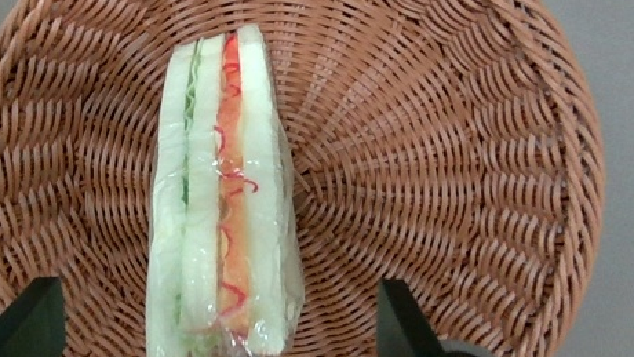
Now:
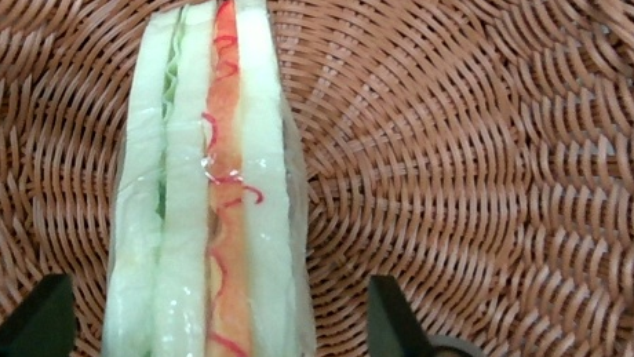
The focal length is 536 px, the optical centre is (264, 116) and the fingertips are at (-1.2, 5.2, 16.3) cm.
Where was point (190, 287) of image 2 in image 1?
[206, 249]
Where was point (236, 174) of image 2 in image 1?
[238, 171]
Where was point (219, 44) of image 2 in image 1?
[227, 71]
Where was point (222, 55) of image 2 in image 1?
[229, 80]
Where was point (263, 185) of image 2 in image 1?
[258, 178]
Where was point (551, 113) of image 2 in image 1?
[495, 116]
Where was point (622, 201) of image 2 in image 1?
[546, 186]
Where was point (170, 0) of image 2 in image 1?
[188, 34]
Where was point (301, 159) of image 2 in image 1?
[288, 159]
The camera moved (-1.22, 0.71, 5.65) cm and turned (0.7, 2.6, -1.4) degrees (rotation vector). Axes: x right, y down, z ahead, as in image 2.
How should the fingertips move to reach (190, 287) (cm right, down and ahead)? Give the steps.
Match in image 1: (206, 249)
Lens distortion: small
Corrected for the turn = (206, 249) rotated by (-0.7, -2.6, 1.4) degrees = (178, 255)
Disparity in y = 255 - 287 = -32 px
Pixels from centre = 255 - 116 = 139 px
Depth = (focal length · move down - pixels from centre · move ahead) / disparity = (536 · 0.71 - 139 · 5.65) / (-32) = (380.56 - 785.35) / (-32) = -404.79 / (-32) = 12.6 cm
Right of the camera = (x - centre x) · depth / focal length = (190 - 264) · 12.6 / 536 = -1.7 cm
Down from the camera = (y - centre y) · depth / focal length = (287 - 116) · 12.6 / 536 = 4.0 cm
From the fingertips = (right, down, depth) - fingertips = (-1.7, 4.0, 12.6) - (-1.2, 5.2, 16.3) = (-0.5, -1.2, -3.7) cm
Would the fingertips close on that exact spot? maybe
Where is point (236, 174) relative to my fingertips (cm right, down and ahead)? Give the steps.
Match in image 1: (238, 171)
Lens distortion: small
Corrected for the turn = (238, 171) rotated by (-0.7, -2.6, 1.4) degrees = (212, 177)
Disparity in x = 212 - 236 = -24 px
Pixels from centre = 212 - 264 = -52 px
Depth = (focal length · move right - pixels from centre · move ahead) / disparity = (536 · (-1.22) - (-52) · 5.65) / (-24) = (-653.92 - (-293.8)) / (-24) = -360.12 / (-24) = 15.0 cm
Right of the camera = (x - centre x) · depth / focal length = (236 - 264) · 15.0 / 536 = -0.8 cm
Down from the camera = (y - centre y) · depth / focal length = (174 - 116) · 15.0 / 536 = 1.6 cm
From the fingertips = (right, down, depth) - fingertips = (-0.8, 1.6, 15.0) - (-1.2, 5.2, 16.3) = (0.4, -3.6, -1.3) cm
Would the fingertips close on that exact spot? no
